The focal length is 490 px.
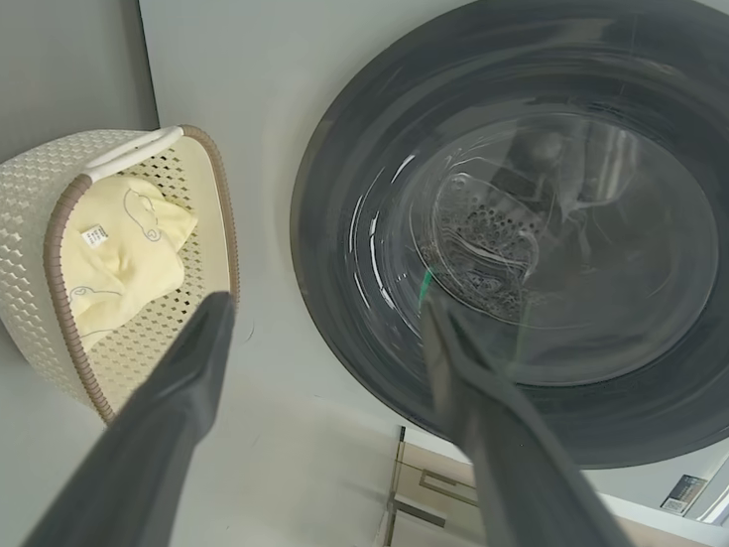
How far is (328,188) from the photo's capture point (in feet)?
1.570

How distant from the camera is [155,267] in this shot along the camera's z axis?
514 mm

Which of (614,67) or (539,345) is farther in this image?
(539,345)

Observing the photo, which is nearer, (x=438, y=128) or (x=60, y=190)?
(x=60, y=190)

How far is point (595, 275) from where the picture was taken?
0.497 m

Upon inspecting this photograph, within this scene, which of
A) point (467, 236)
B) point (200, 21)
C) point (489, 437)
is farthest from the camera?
point (467, 236)

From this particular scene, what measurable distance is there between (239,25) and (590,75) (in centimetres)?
29.9

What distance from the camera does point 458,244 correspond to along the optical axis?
1.784ft

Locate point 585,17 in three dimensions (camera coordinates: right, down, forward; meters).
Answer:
(0.159, -0.184, 0.348)

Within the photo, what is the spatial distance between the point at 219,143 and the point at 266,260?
0.464 ft

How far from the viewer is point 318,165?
0.453 m

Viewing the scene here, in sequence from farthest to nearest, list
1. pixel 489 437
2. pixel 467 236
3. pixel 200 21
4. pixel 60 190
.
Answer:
pixel 467 236 → pixel 200 21 → pixel 60 190 → pixel 489 437

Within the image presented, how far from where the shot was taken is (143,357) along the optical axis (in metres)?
0.559

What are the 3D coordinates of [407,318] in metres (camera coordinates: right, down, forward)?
(0.047, 0.051, 0.577)

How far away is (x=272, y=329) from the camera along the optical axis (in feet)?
1.989

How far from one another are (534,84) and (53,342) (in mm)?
460

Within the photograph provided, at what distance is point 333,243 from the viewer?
0.526m

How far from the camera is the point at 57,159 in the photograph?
0.388m

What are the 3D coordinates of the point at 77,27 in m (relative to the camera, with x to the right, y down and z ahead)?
(-0.303, -0.260, 0.471)

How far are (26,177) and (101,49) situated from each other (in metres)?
0.186

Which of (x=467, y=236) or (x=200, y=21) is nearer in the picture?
(x=200, y=21)

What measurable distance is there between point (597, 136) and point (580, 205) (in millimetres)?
77

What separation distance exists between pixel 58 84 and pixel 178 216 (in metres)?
0.192
